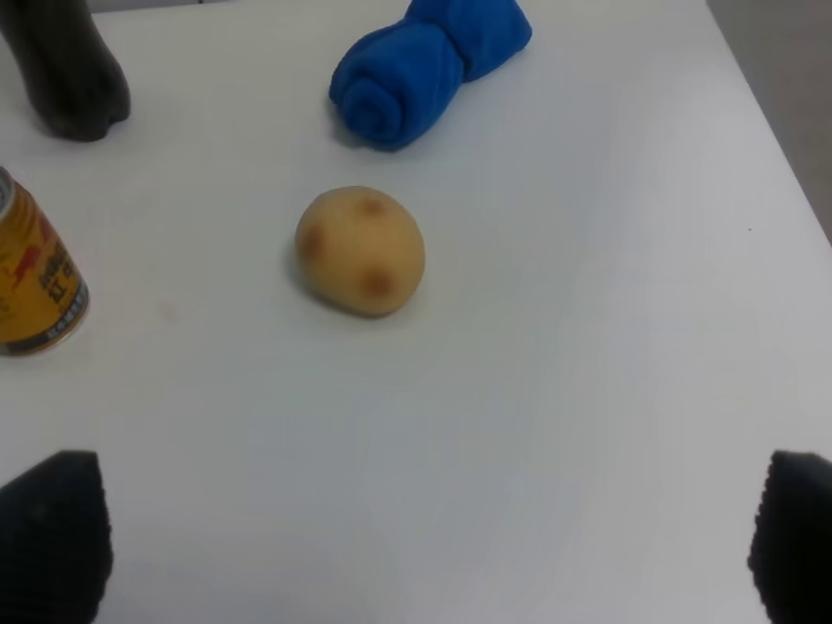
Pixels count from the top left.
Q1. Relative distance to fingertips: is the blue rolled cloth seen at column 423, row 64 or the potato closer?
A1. potato

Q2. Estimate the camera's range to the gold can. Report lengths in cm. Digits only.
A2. 39.4

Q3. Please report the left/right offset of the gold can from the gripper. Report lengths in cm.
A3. left: 19.3

